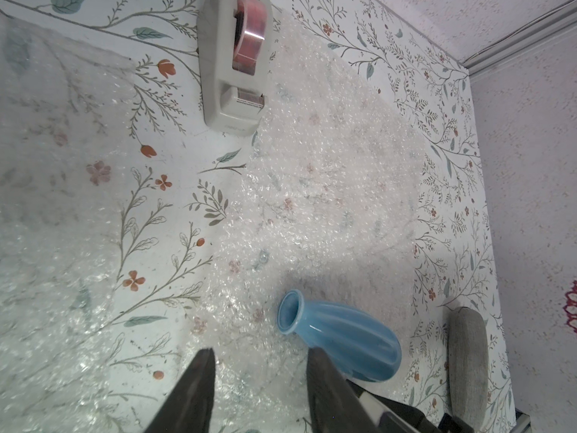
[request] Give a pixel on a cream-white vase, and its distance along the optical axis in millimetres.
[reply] This photo doesn't show any cream-white vase.
